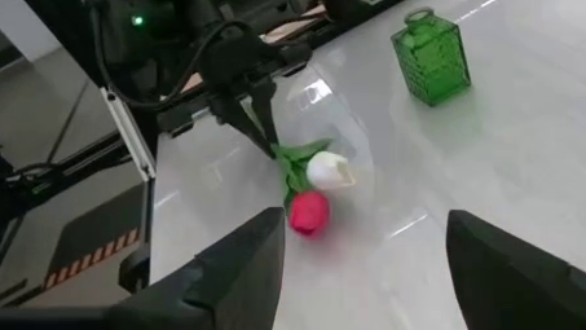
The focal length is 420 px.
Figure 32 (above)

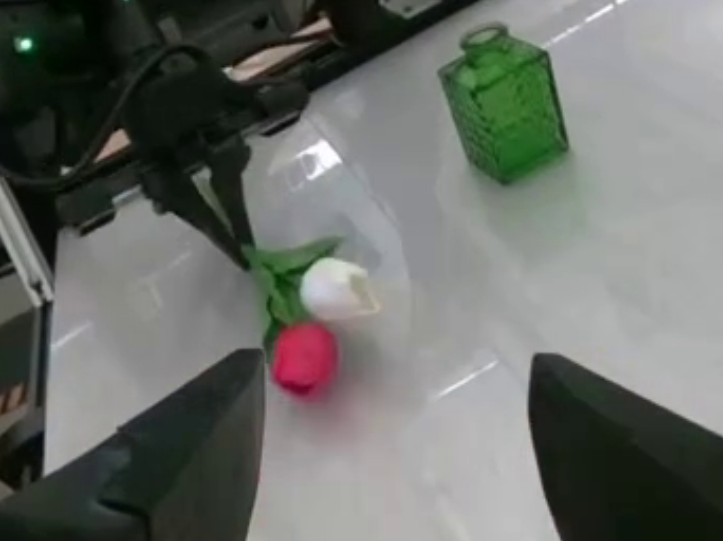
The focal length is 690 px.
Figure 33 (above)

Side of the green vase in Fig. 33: right.
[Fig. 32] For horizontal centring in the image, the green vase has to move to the left.
